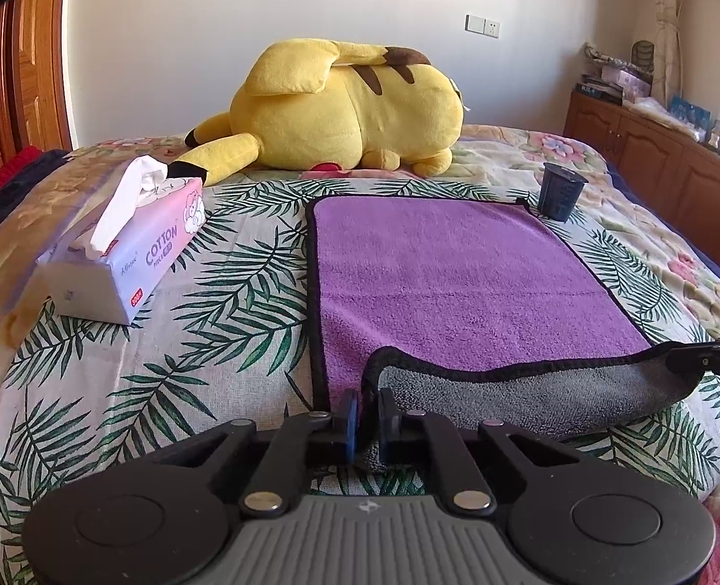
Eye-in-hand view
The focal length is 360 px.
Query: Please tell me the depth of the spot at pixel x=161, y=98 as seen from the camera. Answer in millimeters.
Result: 1150 mm
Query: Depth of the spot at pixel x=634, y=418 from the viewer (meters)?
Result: 0.162 m
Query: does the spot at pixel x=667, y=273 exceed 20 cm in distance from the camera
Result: yes
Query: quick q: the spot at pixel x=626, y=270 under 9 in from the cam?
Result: no
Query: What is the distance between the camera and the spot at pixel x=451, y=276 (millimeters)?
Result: 269 mm
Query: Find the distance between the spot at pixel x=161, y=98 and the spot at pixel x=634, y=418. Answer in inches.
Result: 66.0 in
